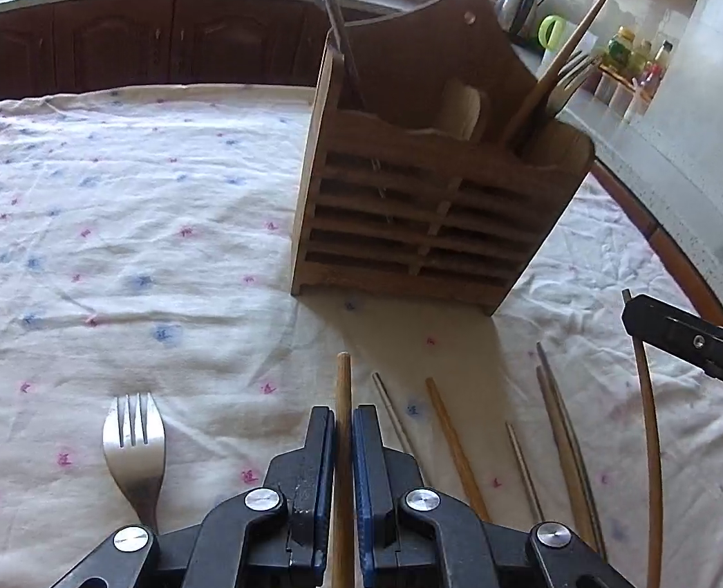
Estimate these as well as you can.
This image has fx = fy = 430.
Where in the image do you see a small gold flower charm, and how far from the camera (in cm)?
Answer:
No small gold flower charm visible.
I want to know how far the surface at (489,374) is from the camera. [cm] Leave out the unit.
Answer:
24.9
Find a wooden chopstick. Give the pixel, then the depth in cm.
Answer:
(342,555), 10.2 centimeters
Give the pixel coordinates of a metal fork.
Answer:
(133,451)
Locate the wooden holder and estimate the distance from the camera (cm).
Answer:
(428,216), 22.1 centimeters
